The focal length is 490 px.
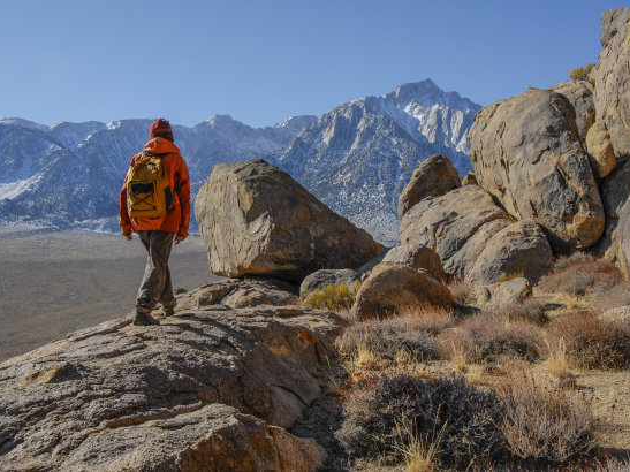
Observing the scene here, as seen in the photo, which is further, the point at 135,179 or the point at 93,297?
the point at 93,297

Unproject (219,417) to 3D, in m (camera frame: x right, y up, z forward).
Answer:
(-0.64, -1.21, 3.30)

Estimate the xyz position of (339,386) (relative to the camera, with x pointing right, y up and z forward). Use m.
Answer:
(0.28, -1.73, 5.65)

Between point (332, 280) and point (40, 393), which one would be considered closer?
point (40, 393)

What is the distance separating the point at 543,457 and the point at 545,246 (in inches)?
387

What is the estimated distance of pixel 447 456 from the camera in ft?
12.8

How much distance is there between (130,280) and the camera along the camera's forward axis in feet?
206

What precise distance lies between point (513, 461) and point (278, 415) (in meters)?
2.03

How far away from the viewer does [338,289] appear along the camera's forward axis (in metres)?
12.3

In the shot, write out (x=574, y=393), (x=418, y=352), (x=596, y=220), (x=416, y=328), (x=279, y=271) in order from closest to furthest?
1. (x=574, y=393)
2. (x=418, y=352)
3. (x=416, y=328)
4. (x=596, y=220)
5. (x=279, y=271)

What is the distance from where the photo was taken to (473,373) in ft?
19.7

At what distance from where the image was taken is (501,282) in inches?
446

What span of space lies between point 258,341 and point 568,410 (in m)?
3.02

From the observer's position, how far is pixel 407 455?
3946 millimetres

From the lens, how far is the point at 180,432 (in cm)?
307

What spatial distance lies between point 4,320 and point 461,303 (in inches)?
1720

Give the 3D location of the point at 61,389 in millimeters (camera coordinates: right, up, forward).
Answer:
(-1777, -1080, 3505)

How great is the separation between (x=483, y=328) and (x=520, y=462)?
12.3 feet

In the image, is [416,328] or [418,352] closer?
[418,352]

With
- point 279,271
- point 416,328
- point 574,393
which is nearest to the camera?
point 574,393

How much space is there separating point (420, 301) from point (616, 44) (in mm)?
10956

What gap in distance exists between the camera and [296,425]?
471cm

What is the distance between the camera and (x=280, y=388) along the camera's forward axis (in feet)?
16.0
